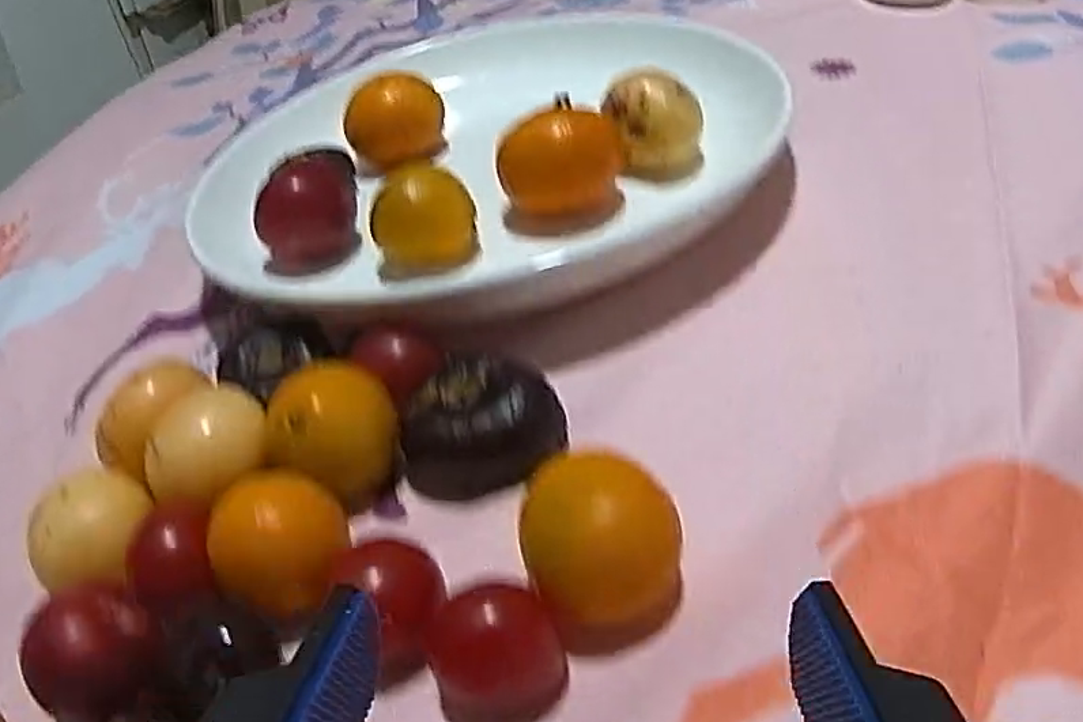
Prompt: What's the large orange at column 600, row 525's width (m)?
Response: Roughly 0.035m.

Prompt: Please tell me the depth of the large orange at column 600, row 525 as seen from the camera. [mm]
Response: Roughly 173mm.

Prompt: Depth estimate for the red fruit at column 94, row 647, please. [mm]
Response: Roughly 165mm.

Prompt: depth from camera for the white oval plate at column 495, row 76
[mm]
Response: Roughly 424mm.

